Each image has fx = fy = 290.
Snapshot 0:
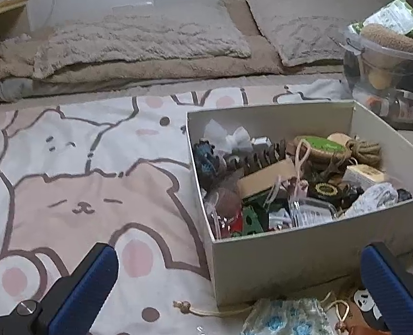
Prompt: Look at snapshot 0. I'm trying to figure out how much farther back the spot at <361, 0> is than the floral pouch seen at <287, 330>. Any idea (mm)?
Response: 745 millimeters.

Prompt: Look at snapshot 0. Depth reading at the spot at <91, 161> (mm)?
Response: 515 millimeters.

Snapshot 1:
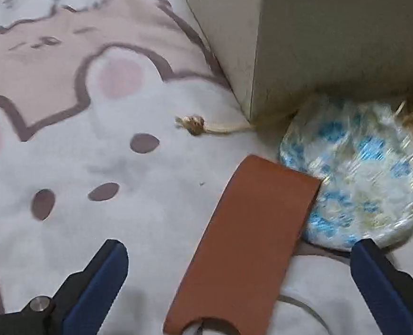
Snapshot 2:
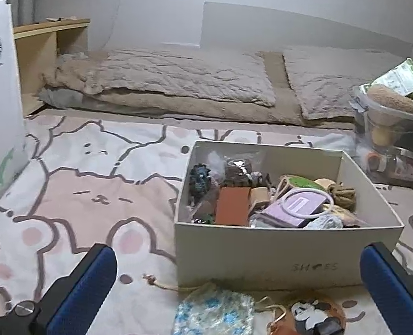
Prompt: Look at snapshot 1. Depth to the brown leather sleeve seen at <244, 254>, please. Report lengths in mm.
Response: 134 millimeters.

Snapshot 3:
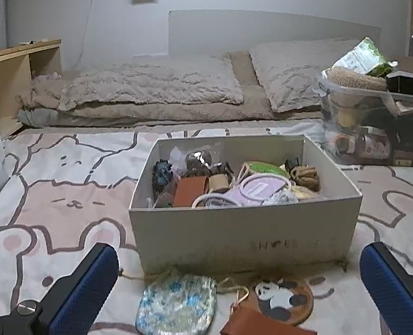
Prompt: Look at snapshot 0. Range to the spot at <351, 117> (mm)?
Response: 481 millimeters.

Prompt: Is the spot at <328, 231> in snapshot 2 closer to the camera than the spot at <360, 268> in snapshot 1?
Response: No.

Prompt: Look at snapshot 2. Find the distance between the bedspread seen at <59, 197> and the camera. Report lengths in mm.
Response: 520 millimeters.

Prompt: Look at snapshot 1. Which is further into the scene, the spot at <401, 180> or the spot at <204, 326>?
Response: The spot at <401, 180>.

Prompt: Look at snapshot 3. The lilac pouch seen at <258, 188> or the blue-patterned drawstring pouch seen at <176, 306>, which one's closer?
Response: The blue-patterned drawstring pouch.

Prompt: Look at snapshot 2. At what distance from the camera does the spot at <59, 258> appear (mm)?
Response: 391 millimeters.

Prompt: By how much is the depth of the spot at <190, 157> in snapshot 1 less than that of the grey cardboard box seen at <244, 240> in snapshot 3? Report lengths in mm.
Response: 177 millimeters.

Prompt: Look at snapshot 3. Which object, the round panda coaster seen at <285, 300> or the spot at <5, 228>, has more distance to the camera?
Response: The spot at <5, 228>.

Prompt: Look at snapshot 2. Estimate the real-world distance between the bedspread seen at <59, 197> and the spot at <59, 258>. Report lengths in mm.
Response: 163 millimeters.

